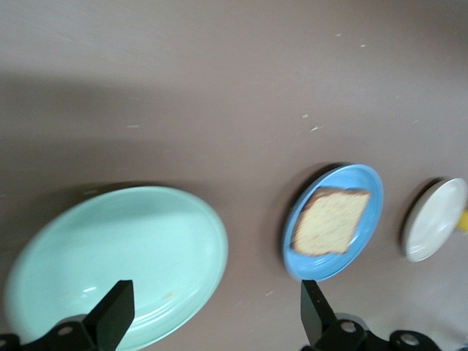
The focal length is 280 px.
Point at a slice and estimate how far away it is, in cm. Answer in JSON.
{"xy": [330, 220], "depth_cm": 40.4}
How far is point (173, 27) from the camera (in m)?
0.241
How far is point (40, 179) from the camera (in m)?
0.229
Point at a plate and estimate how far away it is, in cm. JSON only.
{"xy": [364, 187], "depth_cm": 43.1}
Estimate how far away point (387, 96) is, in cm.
42.5
